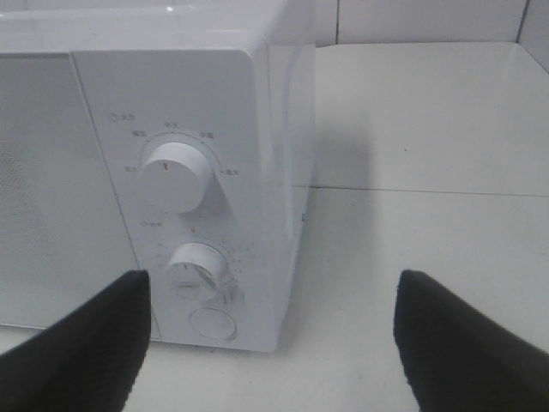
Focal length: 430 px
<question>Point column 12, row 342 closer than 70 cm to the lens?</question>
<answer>yes</answer>
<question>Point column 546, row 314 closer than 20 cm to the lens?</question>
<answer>no</answer>
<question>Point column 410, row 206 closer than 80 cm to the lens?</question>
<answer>yes</answer>
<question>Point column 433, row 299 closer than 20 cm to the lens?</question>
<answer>yes</answer>
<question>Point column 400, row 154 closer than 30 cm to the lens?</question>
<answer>no</answer>
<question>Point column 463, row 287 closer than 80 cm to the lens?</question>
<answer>yes</answer>
